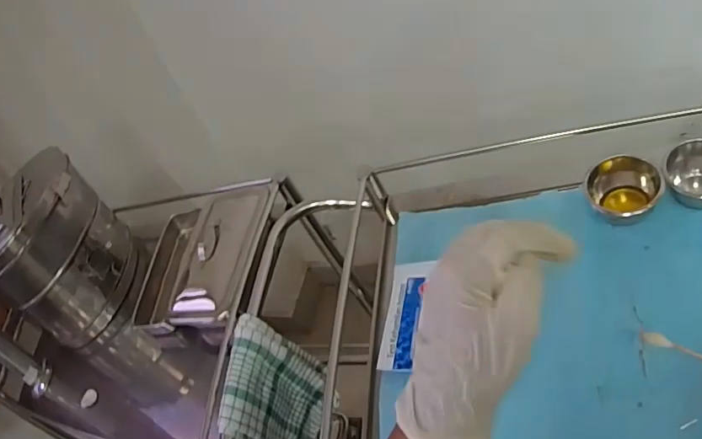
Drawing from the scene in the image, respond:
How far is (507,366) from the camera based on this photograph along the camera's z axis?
26.4 cm

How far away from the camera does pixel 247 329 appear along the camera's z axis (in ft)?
1.921

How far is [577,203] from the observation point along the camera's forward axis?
0.527 m

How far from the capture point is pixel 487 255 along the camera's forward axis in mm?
288

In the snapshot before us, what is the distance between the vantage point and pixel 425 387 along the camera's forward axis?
11.46 inches

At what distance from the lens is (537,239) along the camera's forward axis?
294 mm

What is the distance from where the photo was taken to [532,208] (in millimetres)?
551
